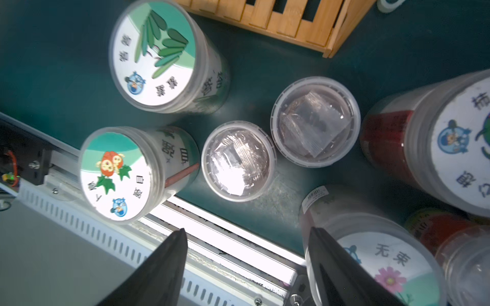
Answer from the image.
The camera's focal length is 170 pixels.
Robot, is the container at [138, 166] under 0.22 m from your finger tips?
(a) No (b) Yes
b
